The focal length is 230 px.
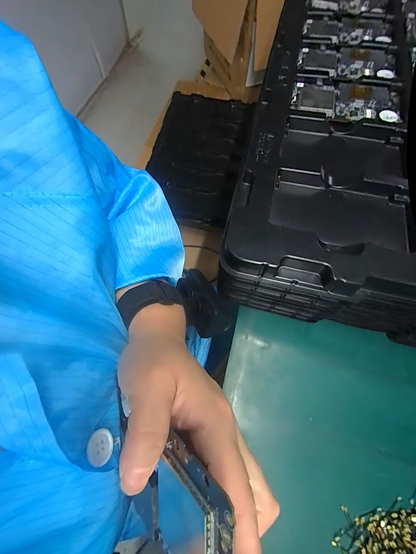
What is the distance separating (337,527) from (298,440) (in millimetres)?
68

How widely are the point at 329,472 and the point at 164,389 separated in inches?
8.81

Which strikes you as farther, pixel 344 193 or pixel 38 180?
pixel 344 193

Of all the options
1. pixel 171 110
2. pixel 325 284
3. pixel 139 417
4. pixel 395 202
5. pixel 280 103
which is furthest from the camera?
pixel 171 110

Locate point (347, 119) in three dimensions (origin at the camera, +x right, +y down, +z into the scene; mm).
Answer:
(165, -187, 267)

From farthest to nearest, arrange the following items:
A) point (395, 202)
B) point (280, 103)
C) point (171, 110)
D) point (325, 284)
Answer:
point (171, 110) → point (280, 103) → point (395, 202) → point (325, 284)

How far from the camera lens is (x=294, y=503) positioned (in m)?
0.211

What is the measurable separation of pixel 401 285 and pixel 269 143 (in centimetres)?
18.4

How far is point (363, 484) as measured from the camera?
8.49 inches

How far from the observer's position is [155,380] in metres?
0.111

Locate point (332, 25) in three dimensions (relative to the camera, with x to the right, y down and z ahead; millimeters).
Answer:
(189, -382, 342)

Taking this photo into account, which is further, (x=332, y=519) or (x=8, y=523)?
(x=332, y=519)

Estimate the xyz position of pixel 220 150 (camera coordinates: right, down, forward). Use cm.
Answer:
(4.2, -42.2, 75.1)

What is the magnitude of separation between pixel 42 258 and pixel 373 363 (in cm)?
32.7

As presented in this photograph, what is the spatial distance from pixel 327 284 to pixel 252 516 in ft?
0.517

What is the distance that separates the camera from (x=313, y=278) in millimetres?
200

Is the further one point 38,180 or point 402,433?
point 402,433

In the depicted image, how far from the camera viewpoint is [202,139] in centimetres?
77.3

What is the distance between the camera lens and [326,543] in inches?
7.79

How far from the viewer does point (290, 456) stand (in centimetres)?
22.6

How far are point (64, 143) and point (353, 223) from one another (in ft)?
0.839

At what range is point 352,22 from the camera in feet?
1.120

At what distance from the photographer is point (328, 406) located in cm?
24.2
